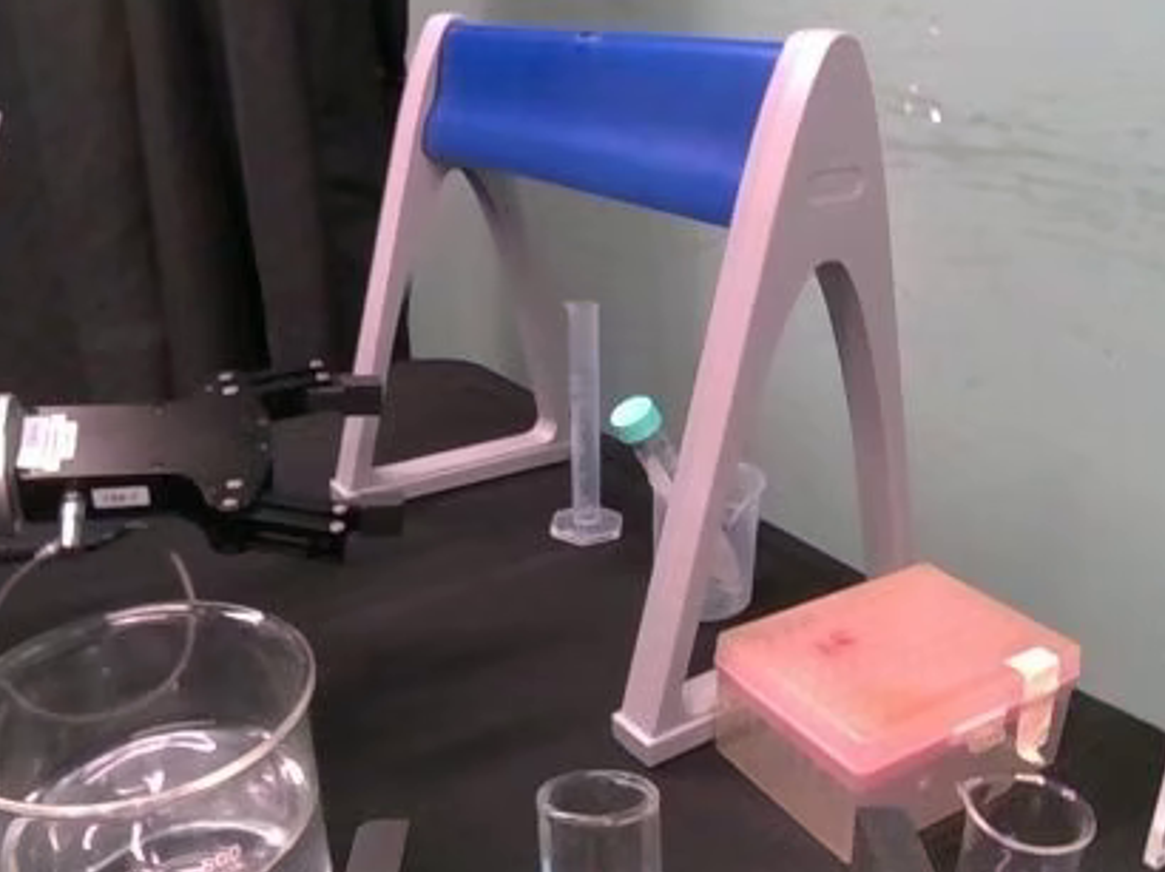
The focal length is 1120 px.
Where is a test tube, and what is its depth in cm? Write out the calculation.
Location: (586, 524)
Edge pixels: (585, 302), (585, 543)
Apparent size = 543 - 302 = 241 px
Real size ≈ 13.5 cm
Distance = focal length × real size / apparent size = 1120 × 13.5 / 241 = 62.7 cm
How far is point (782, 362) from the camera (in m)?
0.990
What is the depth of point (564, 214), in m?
1.247
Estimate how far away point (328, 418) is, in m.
0.802
